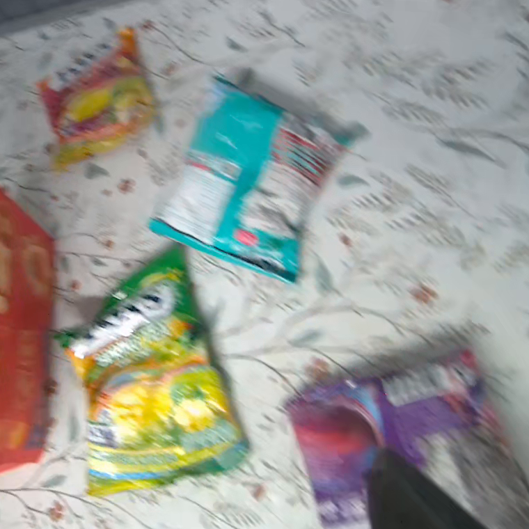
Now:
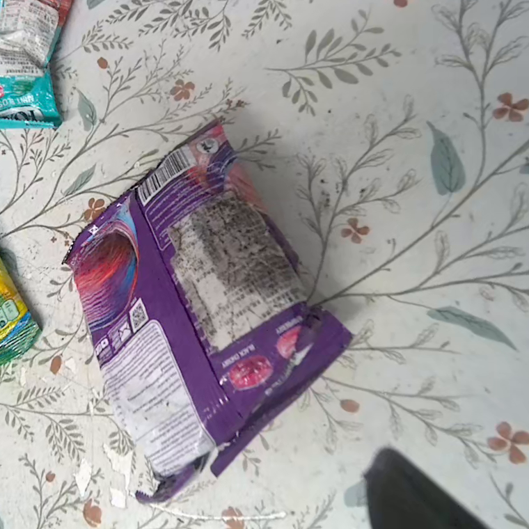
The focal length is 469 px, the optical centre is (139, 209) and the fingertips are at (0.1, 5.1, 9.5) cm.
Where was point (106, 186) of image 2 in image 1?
[331, 351]
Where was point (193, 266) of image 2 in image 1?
[443, 484]
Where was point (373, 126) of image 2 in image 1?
out of view
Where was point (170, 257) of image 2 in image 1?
[417, 463]
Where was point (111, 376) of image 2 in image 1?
out of view
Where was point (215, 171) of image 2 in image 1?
[471, 404]
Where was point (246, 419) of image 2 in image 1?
out of view
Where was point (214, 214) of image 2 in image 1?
[471, 447]
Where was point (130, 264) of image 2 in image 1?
[371, 449]
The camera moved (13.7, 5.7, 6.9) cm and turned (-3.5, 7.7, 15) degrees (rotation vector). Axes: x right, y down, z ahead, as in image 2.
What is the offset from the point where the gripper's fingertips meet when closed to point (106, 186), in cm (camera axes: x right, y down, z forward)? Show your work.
In image 1: (331, 351)
Lens distortion: small
With the camera's turn undone = (331, 351) rotated by (3.5, -7.7, -15) degrees = (284, 272)
Shift in x = 284 − 106 = 178 px
Pixels from centre = 284 − 139 = 145 px
Depth = (focal length × move right − pixels from centre × move ahead) ÷ shift = (469 × 13.7 − 145 × 6.9) ÷ 178 = (6425.3 − 1000.5) ÷ 178 = 5424.8 ÷ 178 = 30.5 cm
Right of the camera = (x − centre x) × depth ÷ focal length = (106 − 139) × 30.5 ÷ 469 = -2.1 cm
Down from the camera = (y − centre y) × depth ÷ focal length = (186 − 209) × 30.5 ÷ 469 = -1.5 cm
From the fingertips = (right, down, depth) − fingertips = (-2.1, -1.5, 30.5) − (0.1, 5.1, 9.5) = (-2.2, -6.6, 21.0) cm
Between the fingers? no
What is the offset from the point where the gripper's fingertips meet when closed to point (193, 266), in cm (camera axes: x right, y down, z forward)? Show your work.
In image 1: (443, 484)
Lens distortion: small
With the camera's turn undone = (443, 484) rotated by (3.5, -7.7, -15) degrees = (403, 357)
Shift in x = 403 − 193 = 210 px
Pixels from centre = 403 − 139 = 264 px
Depth = (focal length × move right − pixels from centre × move ahead) ÷ shift = (469 × 13.7 − 264 × 6.9) ÷ 210 = (6425.3 − 1821.6) ÷ 210 = 4603.7 ÷ 210 = 21.9 cm
Right of the camera ≈ 2.5 cm
Down from the camera ≈ 2.5 cm
From the fingertips = (right, down, depth) − fingertips = (2.5, 2.5, 21.9) − (0.1, 5.1, 9.5) = (2.4, -2.6, 12.4) cm
Between the fingers? no
